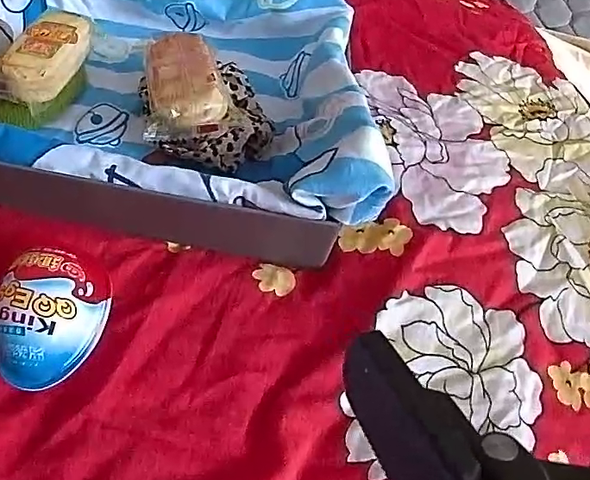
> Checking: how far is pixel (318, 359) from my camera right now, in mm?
About 241mm
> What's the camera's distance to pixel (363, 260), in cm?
About 27.9cm
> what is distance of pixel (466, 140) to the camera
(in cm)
About 36.1cm
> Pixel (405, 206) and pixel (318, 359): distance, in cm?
About 11.3cm
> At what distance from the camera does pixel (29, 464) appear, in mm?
About 186mm
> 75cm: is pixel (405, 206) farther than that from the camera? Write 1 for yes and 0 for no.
0
